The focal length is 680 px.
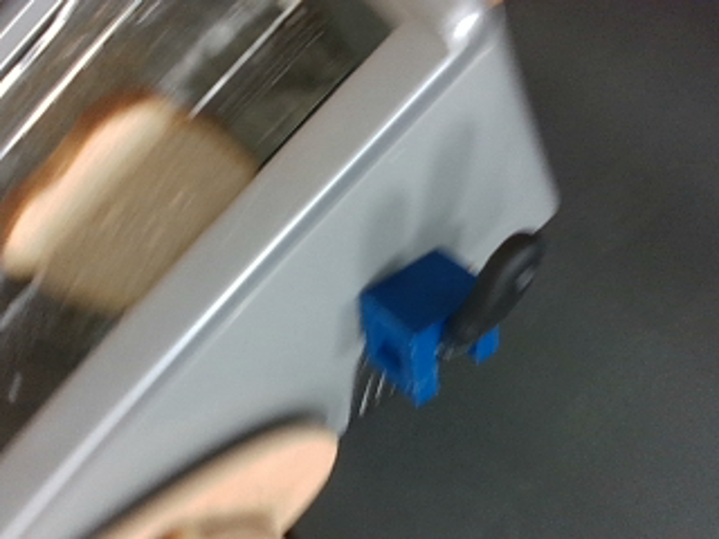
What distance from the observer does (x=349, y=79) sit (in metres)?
0.25

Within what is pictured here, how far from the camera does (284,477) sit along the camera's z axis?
13.67 inches

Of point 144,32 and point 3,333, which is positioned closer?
point 144,32

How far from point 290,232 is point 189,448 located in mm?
115

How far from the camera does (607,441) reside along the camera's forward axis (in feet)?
1.65

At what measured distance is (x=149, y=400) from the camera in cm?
26.4

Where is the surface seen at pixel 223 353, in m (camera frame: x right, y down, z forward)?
(-0.058, 0.035, 0.274)

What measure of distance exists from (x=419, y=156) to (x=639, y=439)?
0.33m

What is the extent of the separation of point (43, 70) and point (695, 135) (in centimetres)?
47.3

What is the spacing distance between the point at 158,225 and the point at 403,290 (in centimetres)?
13.0

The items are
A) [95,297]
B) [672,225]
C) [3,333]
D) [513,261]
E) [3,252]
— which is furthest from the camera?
[672,225]

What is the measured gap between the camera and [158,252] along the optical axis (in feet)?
1.18

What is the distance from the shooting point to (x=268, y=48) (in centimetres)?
41.6

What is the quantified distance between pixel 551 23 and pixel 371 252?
1.439 ft

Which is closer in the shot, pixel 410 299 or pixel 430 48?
pixel 430 48

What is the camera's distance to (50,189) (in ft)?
0.97

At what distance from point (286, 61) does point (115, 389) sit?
0.25m

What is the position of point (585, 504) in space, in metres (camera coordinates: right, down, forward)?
(0.153, 0.169, 0.492)

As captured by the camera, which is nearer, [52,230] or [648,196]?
[52,230]

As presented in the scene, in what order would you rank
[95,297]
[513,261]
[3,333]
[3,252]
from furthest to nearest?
[3,333]
[95,297]
[3,252]
[513,261]

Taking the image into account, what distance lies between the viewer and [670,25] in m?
0.59

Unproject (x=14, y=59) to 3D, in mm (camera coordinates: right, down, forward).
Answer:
(-161, -94, 313)

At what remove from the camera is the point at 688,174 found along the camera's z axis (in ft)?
1.79
